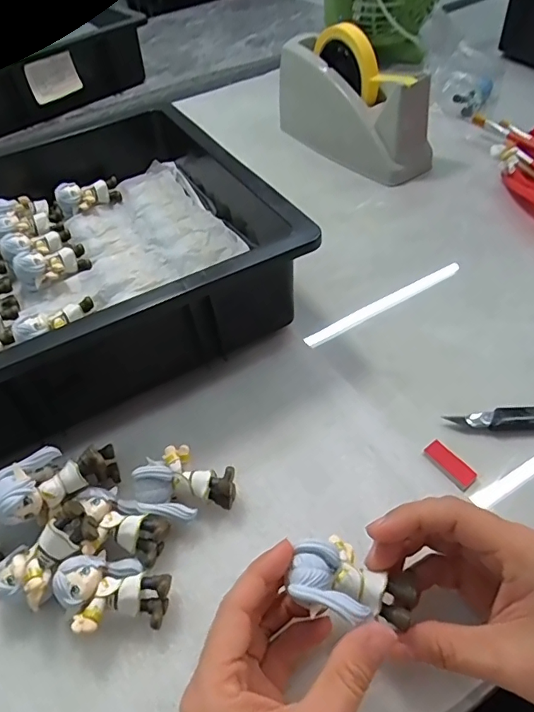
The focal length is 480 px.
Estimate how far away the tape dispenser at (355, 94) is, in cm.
56.5
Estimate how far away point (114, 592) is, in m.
0.254
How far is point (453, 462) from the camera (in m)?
0.313
